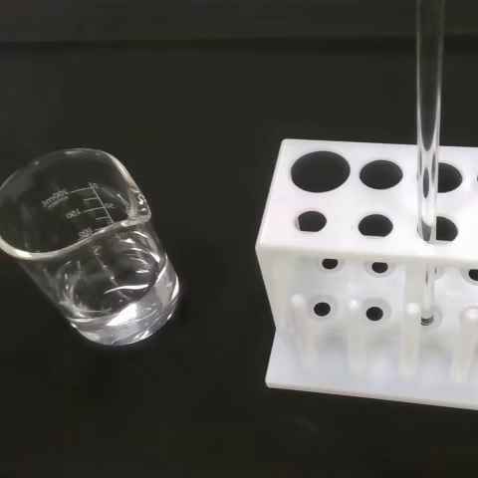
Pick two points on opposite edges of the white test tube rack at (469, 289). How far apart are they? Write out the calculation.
Actual span ≈ 13.3 cm
Edge pixels: (443, 406), (454, 146)
Span in pixels = √((454 - 443)² + (406 - 146)²) = 260 px
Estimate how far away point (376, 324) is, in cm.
34.2
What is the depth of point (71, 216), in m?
0.336
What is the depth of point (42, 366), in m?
0.346
